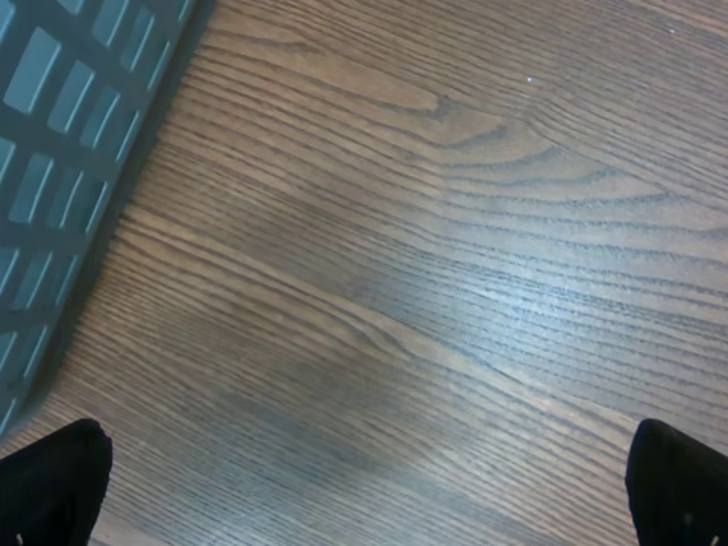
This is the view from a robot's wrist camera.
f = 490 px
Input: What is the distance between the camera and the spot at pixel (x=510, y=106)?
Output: 26.9 cm
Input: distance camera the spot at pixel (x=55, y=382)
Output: 27.0 cm
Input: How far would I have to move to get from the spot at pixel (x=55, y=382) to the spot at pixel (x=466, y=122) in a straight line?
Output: 26.9 cm
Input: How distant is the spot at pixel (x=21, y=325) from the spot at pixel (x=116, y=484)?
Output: 11.3 cm
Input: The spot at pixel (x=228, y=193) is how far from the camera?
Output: 27.2 cm
